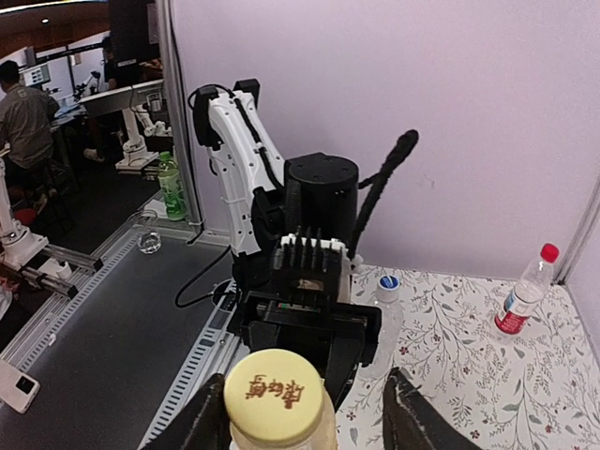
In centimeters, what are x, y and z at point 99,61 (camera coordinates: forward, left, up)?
(291.0, 237.4, 191.2)

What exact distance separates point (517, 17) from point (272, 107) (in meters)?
0.545

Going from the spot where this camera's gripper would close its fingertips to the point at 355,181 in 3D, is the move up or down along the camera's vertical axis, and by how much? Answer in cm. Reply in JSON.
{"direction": "up", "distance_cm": 8.5}

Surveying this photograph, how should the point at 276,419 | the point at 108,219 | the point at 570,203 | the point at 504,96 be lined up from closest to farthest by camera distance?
the point at 276,419 < the point at 504,96 < the point at 570,203 < the point at 108,219

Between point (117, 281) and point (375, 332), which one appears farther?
point (117, 281)

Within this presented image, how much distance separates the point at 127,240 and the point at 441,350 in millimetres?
852

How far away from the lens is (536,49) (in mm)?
441

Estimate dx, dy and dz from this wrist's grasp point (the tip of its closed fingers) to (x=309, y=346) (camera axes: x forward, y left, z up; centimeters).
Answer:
(11.5, -0.4, -3.1)

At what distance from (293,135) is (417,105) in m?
0.270

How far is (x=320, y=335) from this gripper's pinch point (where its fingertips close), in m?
0.110

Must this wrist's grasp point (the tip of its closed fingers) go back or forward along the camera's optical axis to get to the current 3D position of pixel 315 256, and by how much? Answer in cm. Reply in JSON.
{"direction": "forward", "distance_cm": 5.8}

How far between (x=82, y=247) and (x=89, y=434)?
2110mm

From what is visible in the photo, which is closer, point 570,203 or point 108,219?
point 570,203

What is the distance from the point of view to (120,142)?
124.76 inches

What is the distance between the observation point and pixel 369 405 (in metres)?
0.454

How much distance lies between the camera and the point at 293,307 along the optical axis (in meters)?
0.212

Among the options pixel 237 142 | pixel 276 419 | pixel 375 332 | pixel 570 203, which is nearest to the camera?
pixel 276 419

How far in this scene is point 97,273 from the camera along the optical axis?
0.719 metres

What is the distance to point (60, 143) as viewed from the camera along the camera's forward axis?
245.5 cm

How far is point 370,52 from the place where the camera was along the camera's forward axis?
21.44 inches

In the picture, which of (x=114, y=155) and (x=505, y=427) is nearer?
(x=505, y=427)

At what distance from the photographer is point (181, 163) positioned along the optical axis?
0.756m

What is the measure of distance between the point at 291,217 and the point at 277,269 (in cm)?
9.5

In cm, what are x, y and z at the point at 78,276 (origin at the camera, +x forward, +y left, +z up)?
(70.6, 59.9, -14.0)

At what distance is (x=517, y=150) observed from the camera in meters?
0.563

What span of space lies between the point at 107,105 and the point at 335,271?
0.969 m

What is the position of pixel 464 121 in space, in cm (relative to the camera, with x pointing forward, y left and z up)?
(56.9, -33.1, 20.8)
